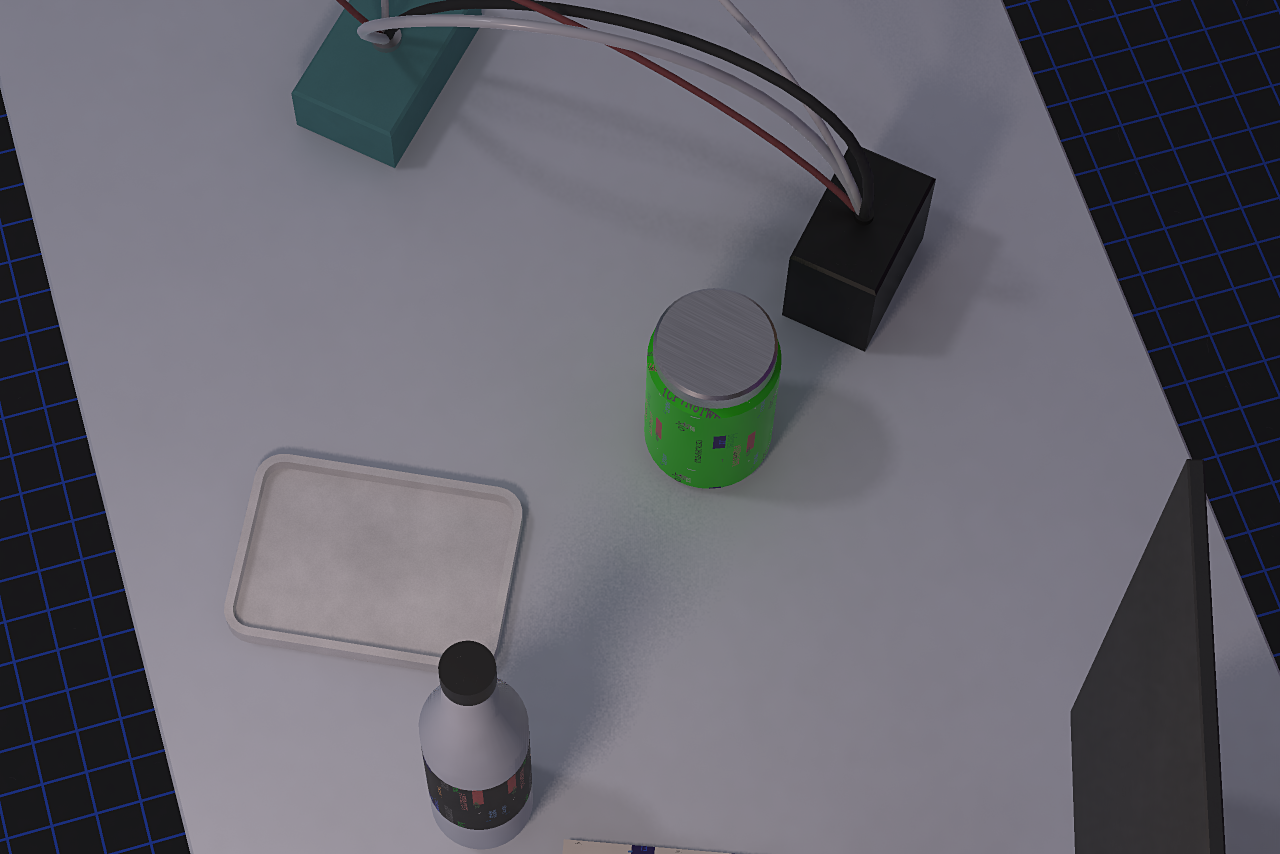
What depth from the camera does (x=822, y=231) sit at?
1.801 metres

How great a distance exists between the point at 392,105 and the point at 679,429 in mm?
304

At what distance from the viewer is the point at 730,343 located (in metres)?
1.715

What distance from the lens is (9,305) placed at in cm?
278.8

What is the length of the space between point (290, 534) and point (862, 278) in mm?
381

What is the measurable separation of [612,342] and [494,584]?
0.179 meters

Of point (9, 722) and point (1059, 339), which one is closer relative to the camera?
point (1059, 339)

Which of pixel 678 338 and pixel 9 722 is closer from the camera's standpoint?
pixel 678 338

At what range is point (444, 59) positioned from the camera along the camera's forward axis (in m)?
1.905

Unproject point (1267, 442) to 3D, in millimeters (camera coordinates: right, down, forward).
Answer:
(584, 14, 2750)

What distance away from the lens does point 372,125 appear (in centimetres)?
187.0

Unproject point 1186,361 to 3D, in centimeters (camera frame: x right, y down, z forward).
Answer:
(51.5, -6.2, 278.3)

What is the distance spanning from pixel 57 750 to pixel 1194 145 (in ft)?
4.018

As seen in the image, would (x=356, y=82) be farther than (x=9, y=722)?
No

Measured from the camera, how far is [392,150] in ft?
6.181

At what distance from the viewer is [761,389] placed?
67.57 inches

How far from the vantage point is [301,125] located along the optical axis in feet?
6.283
